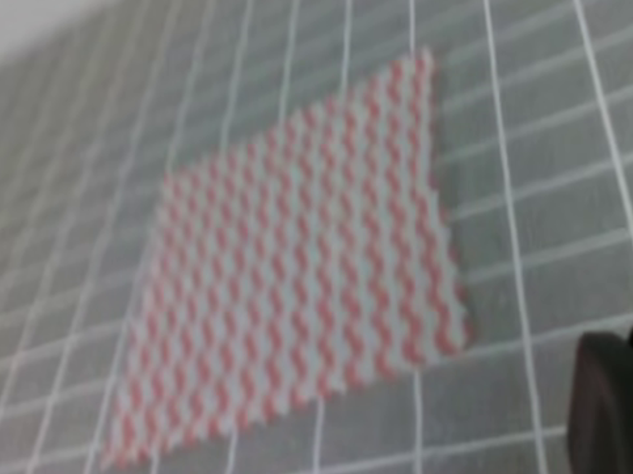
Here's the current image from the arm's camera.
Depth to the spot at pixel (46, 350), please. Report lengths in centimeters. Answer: Around 49.2 cm.
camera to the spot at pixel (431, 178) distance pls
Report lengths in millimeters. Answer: Around 397 mm.
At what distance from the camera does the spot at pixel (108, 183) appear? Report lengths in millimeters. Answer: Around 570 mm.
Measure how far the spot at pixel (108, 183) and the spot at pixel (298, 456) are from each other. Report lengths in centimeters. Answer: Around 29.6 cm.
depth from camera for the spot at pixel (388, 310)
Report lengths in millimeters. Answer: Around 362 mm.
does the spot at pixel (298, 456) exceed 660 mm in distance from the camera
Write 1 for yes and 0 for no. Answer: 0
